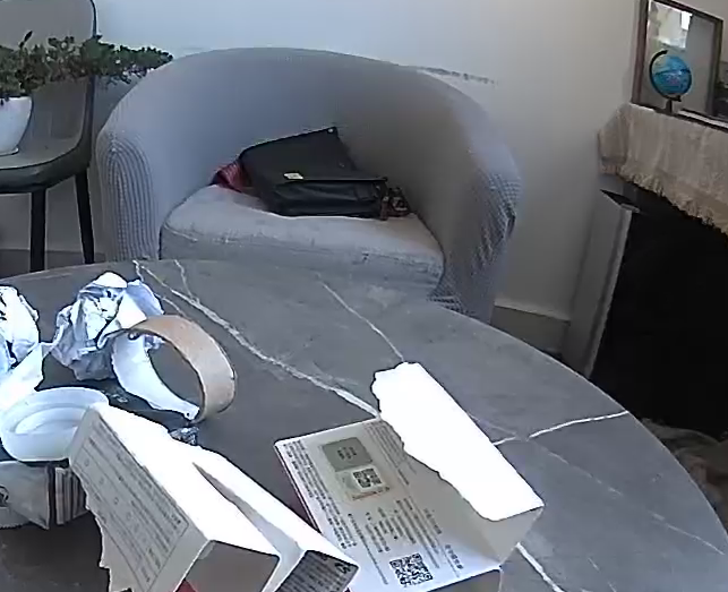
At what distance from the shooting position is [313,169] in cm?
143.0

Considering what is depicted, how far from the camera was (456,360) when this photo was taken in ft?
1.32

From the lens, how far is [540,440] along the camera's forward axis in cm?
33.1

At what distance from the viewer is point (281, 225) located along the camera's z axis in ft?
3.93

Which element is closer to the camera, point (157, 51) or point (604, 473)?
point (604, 473)

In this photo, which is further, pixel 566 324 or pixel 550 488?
pixel 566 324

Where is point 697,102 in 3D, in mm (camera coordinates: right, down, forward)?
(855, -529, 1567)

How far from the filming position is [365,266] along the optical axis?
1.17 m

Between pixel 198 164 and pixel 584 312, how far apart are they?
959 mm

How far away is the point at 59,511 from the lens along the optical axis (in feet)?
0.64

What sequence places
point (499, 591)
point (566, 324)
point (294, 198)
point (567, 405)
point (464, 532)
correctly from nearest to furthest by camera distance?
1. point (464, 532)
2. point (499, 591)
3. point (567, 405)
4. point (294, 198)
5. point (566, 324)

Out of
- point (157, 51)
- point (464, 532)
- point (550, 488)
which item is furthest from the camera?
point (157, 51)

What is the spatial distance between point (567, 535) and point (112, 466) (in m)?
0.18

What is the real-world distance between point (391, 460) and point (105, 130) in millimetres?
991

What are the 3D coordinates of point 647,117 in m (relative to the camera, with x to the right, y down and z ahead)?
(0.673, -0.446, 1.503)

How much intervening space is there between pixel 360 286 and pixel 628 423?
208 mm

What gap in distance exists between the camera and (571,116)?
1.68 meters

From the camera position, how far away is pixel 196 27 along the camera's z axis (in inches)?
63.57

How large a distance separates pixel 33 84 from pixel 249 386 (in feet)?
4.29

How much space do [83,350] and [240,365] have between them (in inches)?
3.42

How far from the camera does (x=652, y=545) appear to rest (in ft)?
0.88

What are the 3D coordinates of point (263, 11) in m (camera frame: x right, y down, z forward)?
(-0.195, -0.707, 1.607)

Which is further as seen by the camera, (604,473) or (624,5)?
(624,5)
